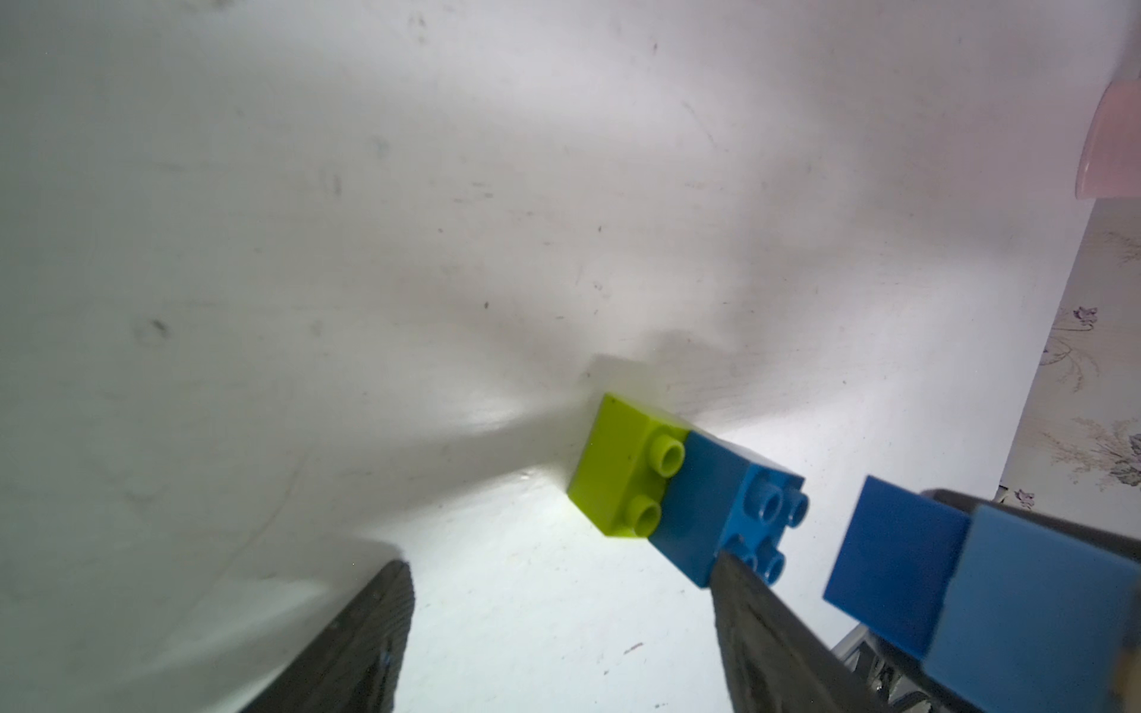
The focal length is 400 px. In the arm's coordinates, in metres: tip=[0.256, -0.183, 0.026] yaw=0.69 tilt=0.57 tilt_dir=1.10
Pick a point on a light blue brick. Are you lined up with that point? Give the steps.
Light blue brick: at (1037, 618)
Where the gripper would land: (527, 525)
Error right in the image ≈ 0.061 m
Error up in the image ≈ 0.012 m (measured in the arm's xy plane; from this camera angle, the point appears below the landing spot)
Image right, in the arm's axes = (cos(yaw), sin(yaw)) = (cos(0.69), sin(0.69)) = (0.771, 0.637)
Image up, in the arm's axes = (-sin(yaw), cos(yaw)) = (-0.637, 0.771)
Move = error right × image right + error up × image up = 0.061 × (0.771, 0.637) + 0.012 × (-0.637, 0.771) = (0.039, 0.048) m
Target = tip + move = (0.256, -0.183) + (0.039, 0.048) = (0.295, -0.135) m
Length of the move = √(0.039² + 0.048²) = 0.062 m
Lined up (within 0.02 m)? 0.062 ≥ 0.02, so no
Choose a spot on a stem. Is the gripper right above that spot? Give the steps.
Stem: at (684, 494)
Where the gripper would land: (527, 525)
Error right in the image ≈ 0.033 m
Error up in the image ≈ 0.014 m
Image right, in the arm's axes = (cos(yaw), sin(yaw)) = (cos(0.69), sin(0.69)) = (0.771, 0.637)
Image up, in the arm's axes = (-sin(yaw), cos(yaw)) = (-0.637, 0.771)
Move = error right × image right + error up × image up = 0.033 × (0.771, 0.637) + 0.014 × (-0.637, 0.771) = (0.017, 0.032) m
Target = tip + move = (0.256, -0.183) + (0.017, 0.032) = (0.273, -0.151) m
Length of the move = √(0.017² + 0.032²) = 0.036 m
Lined up (within 0.02 m)? 0.036 ≥ 0.02, so no
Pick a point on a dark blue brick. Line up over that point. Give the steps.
Dark blue brick: at (895, 561)
Where the gripper would land: (527, 525)
Error right in the image ≈ 0.064 m
Error up in the image ≈ 0.007 m (measured in the arm's xy plane; from this camera angle, the point appears below the landing spot)
Image right, in the arm's axes = (cos(yaw), sin(yaw)) = (cos(0.69), sin(0.69)) = (0.771, 0.637)
Image up, in the arm's axes = (-sin(yaw), cos(yaw)) = (-0.637, 0.771)
Move = error right × image right + error up × image up = 0.064 × (0.771, 0.637) + 0.007 × (-0.637, 0.771) = (0.045, 0.046) m
Target = tip + move = (0.256, -0.183) + (0.045, 0.046) = (0.301, -0.137) m
Length of the move = √(0.045² + 0.046²) = 0.064 m
Lined up to begin with (within 0.02 m)? 0.064 ≥ 0.02, so no
